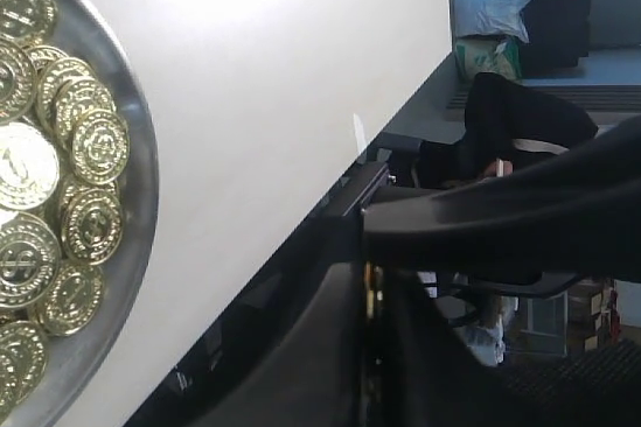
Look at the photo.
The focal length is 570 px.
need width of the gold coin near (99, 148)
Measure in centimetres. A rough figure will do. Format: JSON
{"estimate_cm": 3}
